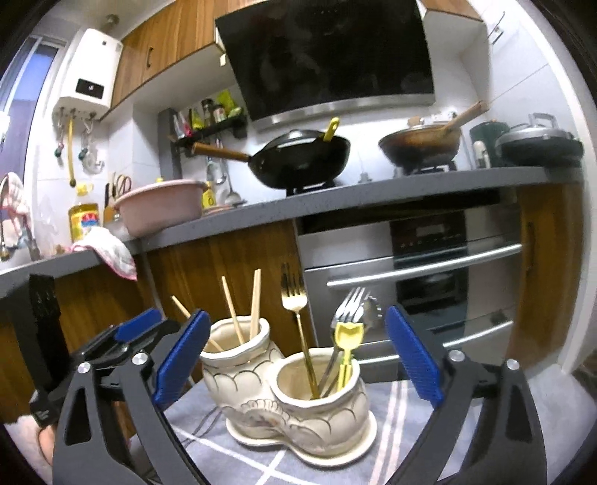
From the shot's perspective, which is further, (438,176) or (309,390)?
(438,176)

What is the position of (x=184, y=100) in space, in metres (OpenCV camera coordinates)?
(-0.644, -0.822, 0.985)

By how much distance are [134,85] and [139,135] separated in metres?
0.286

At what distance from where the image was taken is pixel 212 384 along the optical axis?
182 mm

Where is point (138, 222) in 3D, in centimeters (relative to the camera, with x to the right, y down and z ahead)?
(-43.7, -6.6, 51.1)

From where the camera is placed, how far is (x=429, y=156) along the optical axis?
611 millimetres

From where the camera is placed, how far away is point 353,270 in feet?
1.598

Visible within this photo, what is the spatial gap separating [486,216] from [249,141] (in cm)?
104.7

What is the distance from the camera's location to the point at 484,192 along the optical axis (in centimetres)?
44.1

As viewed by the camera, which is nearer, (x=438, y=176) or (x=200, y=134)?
(x=438, y=176)

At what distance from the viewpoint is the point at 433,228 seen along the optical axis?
0.443 metres

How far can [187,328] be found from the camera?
90mm

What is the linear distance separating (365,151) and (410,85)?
1.359ft

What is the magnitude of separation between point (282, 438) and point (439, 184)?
1.656ft

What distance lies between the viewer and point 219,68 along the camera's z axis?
2.634 feet

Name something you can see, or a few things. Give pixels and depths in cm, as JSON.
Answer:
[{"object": "cream ceramic holder", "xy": [294, 410], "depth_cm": 15.1}, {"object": "black wok", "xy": [298, 156], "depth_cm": 62.8}, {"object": "yellow-handled utensil", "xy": [349, 335], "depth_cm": 19.1}, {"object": "steel oven", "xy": [421, 276], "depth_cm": 42.4}, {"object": "grey countertop", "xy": [335, 194], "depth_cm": 44.2}, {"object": "brown pan", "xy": [421, 145], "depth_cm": 59.2}]

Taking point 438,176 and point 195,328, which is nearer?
point 195,328

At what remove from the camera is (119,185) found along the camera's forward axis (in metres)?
0.831
